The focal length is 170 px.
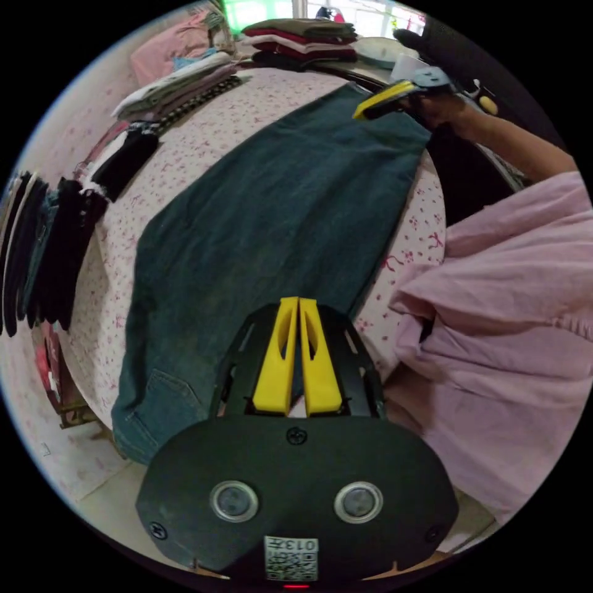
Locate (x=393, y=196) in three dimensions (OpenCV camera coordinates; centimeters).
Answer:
(11.8, -13.0, 17.4)

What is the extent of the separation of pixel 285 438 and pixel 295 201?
212mm

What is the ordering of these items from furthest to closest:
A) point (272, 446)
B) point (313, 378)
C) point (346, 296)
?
point (346, 296) > point (313, 378) > point (272, 446)

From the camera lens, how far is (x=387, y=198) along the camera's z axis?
0.175 metres

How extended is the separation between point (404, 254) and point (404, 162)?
0.157 meters

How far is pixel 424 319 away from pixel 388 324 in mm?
46

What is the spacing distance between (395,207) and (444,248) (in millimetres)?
101

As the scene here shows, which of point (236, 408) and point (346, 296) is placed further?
point (346, 296)

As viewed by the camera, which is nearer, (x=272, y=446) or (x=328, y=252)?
(x=272, y=446)

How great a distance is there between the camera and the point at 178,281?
18.5 cm

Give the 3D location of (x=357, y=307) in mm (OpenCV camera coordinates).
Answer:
(63, 7, 181)

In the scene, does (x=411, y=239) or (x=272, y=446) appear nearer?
(x=272, y=446)

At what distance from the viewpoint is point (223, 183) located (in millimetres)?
190

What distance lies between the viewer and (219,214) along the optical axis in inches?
7.39

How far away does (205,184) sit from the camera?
18.6 cm

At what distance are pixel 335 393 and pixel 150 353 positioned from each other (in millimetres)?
245

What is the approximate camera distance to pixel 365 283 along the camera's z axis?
0.176 metres

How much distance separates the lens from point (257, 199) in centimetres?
18.8

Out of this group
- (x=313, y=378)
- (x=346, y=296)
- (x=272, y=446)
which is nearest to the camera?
(x=272, y=446)

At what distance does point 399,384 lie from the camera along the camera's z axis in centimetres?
17.0

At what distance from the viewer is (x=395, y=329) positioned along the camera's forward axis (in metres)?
0.184

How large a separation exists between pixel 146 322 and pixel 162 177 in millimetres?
274

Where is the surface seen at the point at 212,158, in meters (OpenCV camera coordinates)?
(-0.147, -0.244, 0.216)
